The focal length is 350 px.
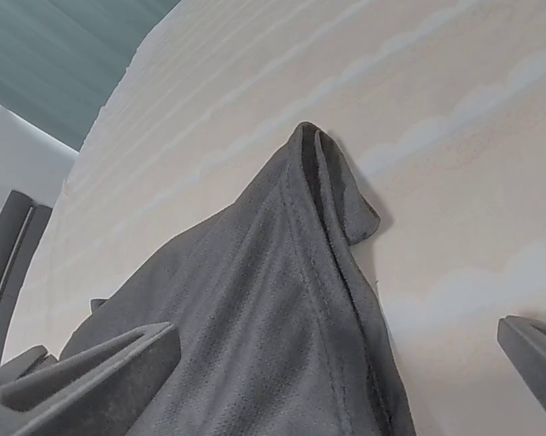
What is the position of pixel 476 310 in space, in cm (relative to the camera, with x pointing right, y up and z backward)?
(6.6, -3.3, -10.4)

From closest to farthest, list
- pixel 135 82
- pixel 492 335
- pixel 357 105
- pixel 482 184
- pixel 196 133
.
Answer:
1. pixel 492 335
2. pixel 482 184
3. pixel 357 105
4. pixel 196 133
5. pixel 135 82

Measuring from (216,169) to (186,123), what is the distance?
0.135m

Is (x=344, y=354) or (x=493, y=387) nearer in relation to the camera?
(x=493, y=387)

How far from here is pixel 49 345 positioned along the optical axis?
433 mm

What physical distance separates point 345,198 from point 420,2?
0.145 meters

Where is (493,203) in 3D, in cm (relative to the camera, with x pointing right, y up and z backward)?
(8.0, 0.3, -11.2)

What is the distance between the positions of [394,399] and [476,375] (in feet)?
0.092

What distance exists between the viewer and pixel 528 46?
117 millimetres

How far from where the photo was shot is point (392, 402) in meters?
0.109

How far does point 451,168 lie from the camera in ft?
0.429

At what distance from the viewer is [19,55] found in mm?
1619

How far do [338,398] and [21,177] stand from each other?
2.488 metres

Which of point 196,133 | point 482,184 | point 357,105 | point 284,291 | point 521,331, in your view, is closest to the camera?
point 521,331

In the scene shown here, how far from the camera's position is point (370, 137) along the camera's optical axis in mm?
172

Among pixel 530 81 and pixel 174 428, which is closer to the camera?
pixel 530 81

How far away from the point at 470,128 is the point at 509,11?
0.073m

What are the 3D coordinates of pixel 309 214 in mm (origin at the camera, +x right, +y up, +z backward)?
(16, 1, -153)

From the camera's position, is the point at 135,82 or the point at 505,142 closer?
the point at 505,142

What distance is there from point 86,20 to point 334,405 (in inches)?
76.62

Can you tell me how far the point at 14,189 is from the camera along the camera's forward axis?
196.1cm

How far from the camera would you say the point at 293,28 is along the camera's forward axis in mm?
298

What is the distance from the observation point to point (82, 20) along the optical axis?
147.8cm
